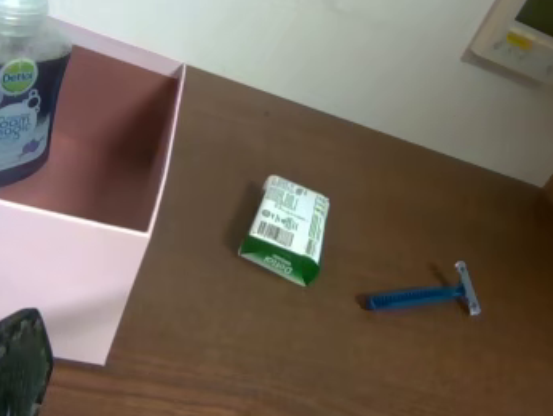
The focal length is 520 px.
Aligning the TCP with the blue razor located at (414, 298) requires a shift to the right.
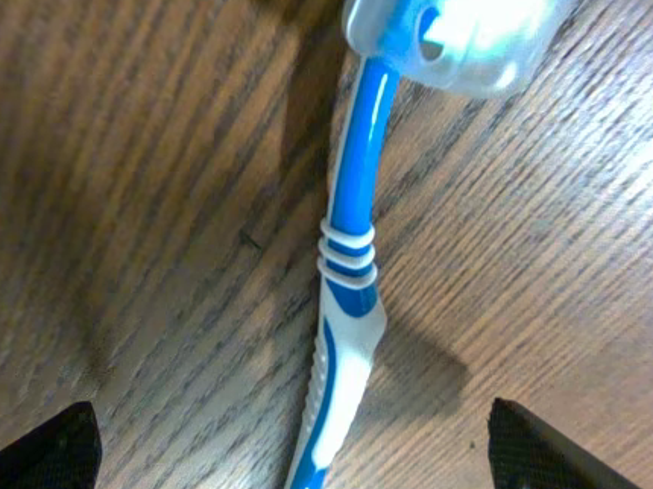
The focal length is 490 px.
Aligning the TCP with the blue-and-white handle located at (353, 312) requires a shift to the right.
